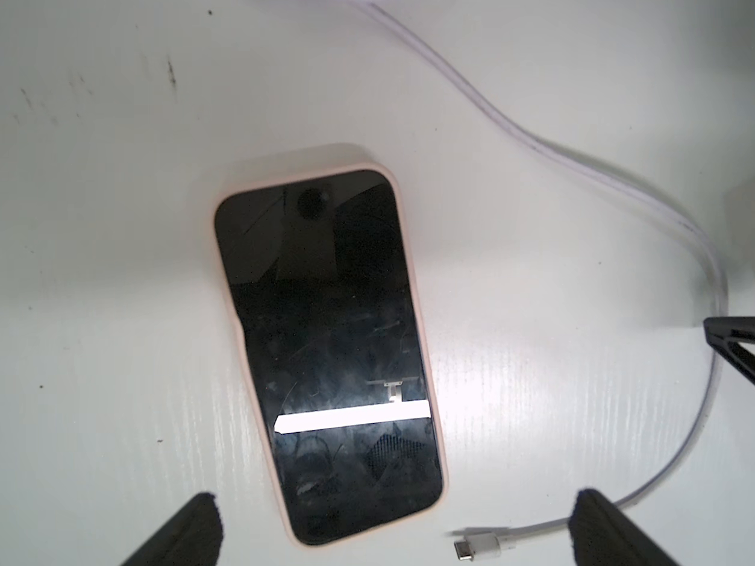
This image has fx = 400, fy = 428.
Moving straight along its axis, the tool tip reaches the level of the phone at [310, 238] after 0.086 meters.
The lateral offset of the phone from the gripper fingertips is 0.034 meters to the left.
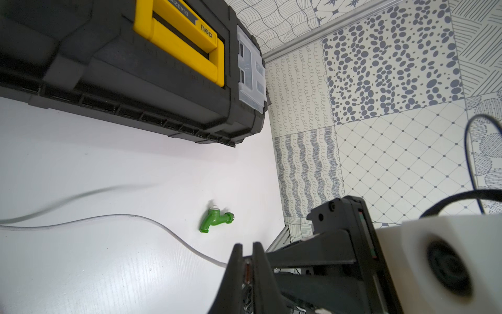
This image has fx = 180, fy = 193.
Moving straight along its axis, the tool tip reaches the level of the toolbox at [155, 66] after 0.122 meters.
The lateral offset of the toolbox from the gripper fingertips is 0.088 meters to the left.
